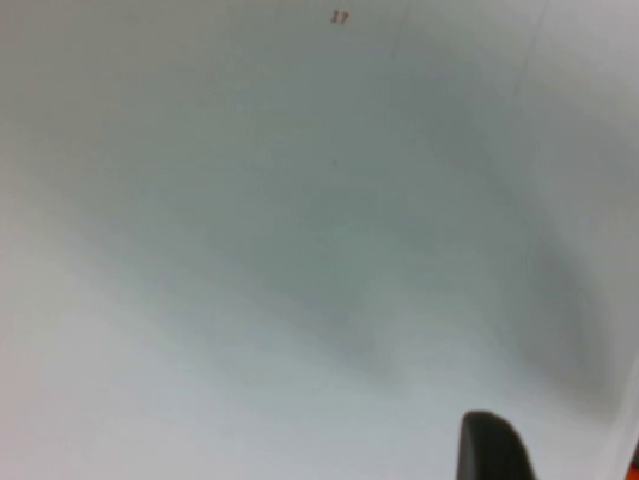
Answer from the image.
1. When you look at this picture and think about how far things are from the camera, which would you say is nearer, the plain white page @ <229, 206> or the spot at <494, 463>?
The spot at <494, 463>.
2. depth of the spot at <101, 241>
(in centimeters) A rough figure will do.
Somewhere near 17 cm.
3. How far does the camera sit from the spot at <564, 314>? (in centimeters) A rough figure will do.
Its depth is about 15 cm.
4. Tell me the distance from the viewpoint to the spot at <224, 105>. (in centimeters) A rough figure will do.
Roughly 16 cm from the viewpoint.
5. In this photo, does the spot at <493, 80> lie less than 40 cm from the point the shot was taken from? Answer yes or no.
yes
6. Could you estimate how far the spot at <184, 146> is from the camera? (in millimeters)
Roughly 165 mm from the viewpoint.
